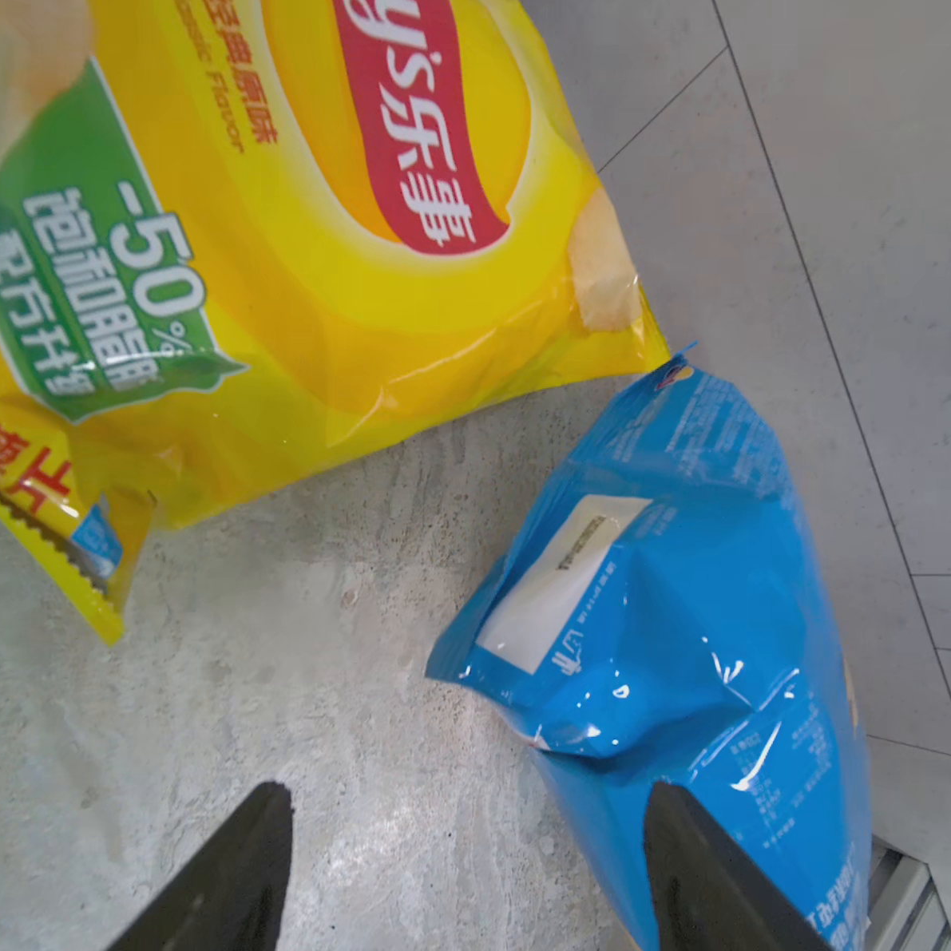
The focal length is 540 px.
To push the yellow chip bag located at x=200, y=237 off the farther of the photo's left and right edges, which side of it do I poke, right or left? left
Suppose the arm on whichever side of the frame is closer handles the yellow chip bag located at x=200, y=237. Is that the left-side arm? yes
